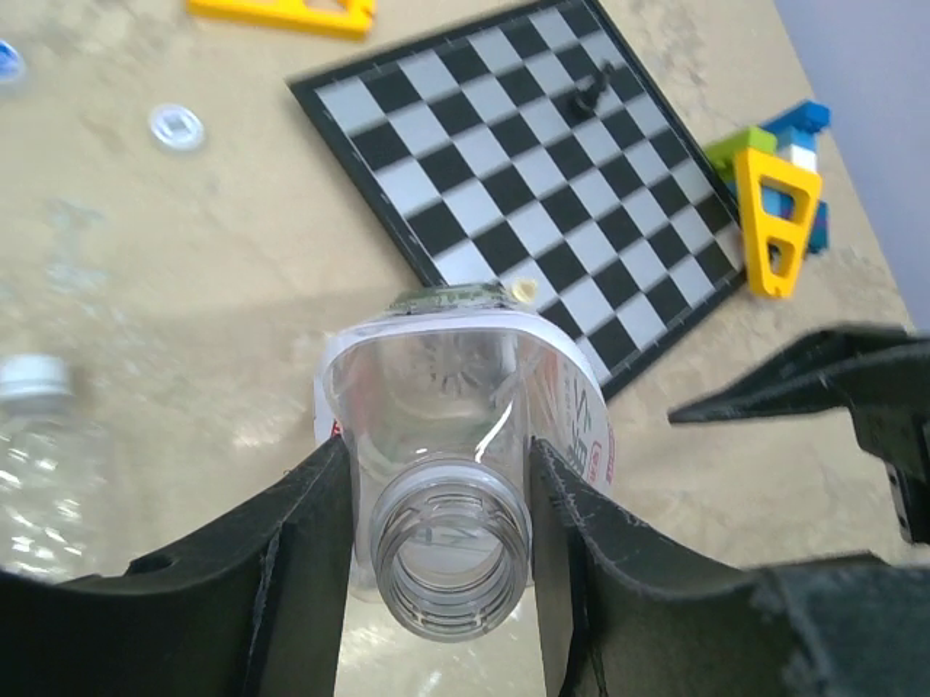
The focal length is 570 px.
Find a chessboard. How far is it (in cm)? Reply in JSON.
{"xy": [457, 129], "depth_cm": 43.1}
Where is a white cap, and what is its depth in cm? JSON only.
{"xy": [26, 373], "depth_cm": 28.2}
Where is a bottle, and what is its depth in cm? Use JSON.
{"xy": [53, 453], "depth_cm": 30.6}
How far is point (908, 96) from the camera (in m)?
0.599
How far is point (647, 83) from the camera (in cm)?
52.4
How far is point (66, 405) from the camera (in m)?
0.309
